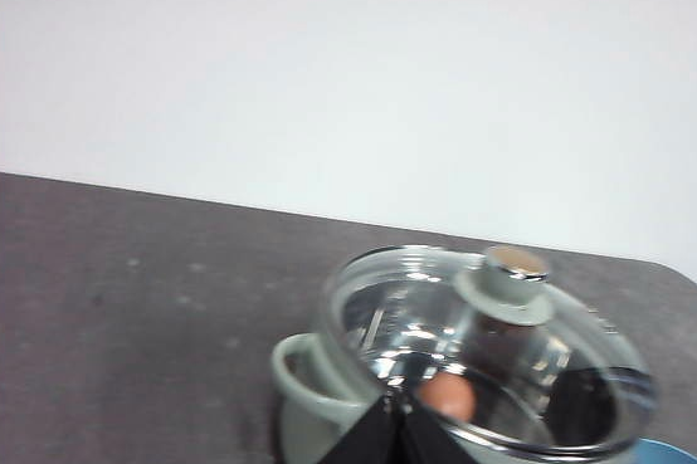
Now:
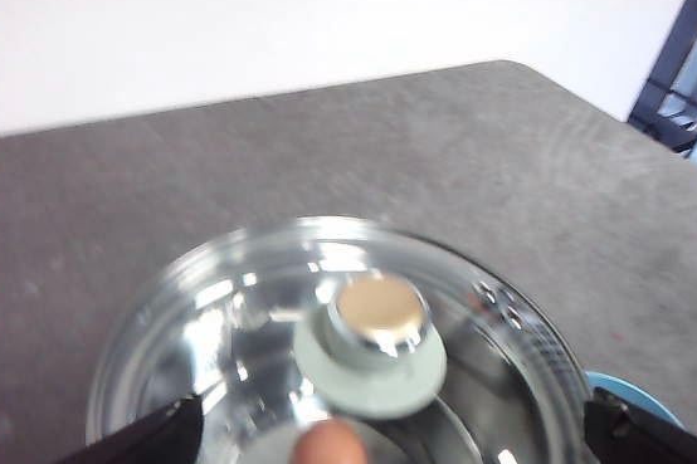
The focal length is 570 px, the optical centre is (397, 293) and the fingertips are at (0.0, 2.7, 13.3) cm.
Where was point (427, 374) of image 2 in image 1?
[536, 314]
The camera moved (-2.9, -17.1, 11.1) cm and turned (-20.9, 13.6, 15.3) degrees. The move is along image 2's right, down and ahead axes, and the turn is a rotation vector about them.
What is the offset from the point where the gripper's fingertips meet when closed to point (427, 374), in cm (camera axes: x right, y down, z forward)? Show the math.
Match in image 1: (536, 314)
Lens distortion: small
Corrected for the turn = (536, 314) rotated by (20.9, -13.6, -15.3) degrees = (374, 82)
Disparity in y = 82 - 374 = -292 px
Pixels from centre = 82 - 293 = -211 px
Depth = (focal length × move down - pixels from centre × move ahead) / disparity = (570 × (-17.1) - (-211) × 11.1) / (-292) = (-9747 - (-2342.1)) / (-292) = -7404.9 / (-292) = 25.4 cm
Right of the camera = (x - centre x) × depth / focal length = (427 - 397) × 25.4 / 570 = 1.3 cm
Down from the camera = (y - centre y) × depth / focal length = (374 - 293) × 25.4 / 570 = 3.6 cm
Offset = (right, down, depth) - fingertips = (1.3, 3.6, 25.4) - (0.0, 2.7, 13.3) = (1.3, 0.9, 12.1) cm
Between the fingers? no
